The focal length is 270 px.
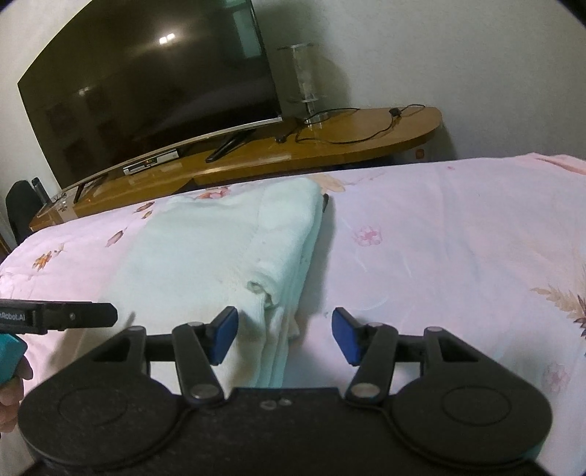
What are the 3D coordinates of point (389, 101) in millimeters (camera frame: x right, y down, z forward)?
(352, -527, 836)

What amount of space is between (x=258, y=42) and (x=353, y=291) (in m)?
0.716

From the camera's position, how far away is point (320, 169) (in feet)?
2.125

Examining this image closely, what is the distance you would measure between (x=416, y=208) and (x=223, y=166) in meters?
0.575

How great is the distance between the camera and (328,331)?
0.177m

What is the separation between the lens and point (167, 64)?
2.082ft

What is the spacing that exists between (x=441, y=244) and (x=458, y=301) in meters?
0.062

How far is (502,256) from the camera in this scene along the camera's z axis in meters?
0.184

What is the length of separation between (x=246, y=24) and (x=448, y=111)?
2.449 feet

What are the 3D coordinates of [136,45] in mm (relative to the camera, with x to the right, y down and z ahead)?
(-490, -644, 582)

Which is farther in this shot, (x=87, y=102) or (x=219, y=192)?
(x=87, y=102)

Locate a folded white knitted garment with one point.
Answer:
[220,253]

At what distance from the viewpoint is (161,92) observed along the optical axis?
2.295 feet

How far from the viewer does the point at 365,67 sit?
0.772m

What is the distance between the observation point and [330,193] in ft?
1.019

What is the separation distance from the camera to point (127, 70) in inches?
25.23

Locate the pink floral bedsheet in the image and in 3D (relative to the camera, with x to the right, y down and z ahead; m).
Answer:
(458, 234), at (0.151, -0.013, 0.216)

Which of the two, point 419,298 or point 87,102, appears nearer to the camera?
point 419,298

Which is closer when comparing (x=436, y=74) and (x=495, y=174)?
(x=495, y=174)
